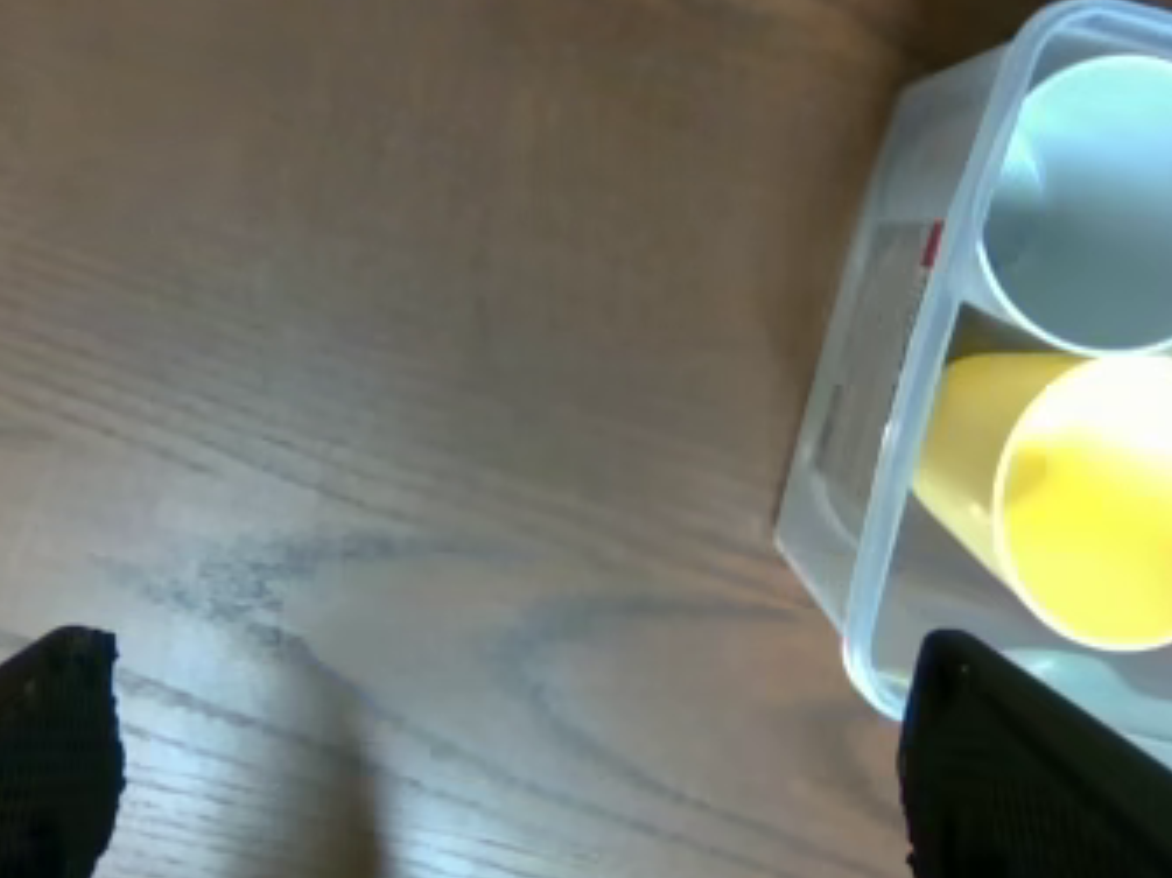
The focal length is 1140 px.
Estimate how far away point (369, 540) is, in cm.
36.7
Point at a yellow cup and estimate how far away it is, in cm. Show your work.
Location: (1096, 473)
Edge pixels: (1086, 644), (1096, 361)
Apparent size = √((1096 - 1086)² + (644 - 361)²) = 283 px
Physical size ≈ 7.4 cm
Depth = focal length × physical size / apparent size = 1140 × 7.4 / 283 = 29.8 cm
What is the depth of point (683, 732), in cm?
37.9
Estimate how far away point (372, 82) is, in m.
0.35
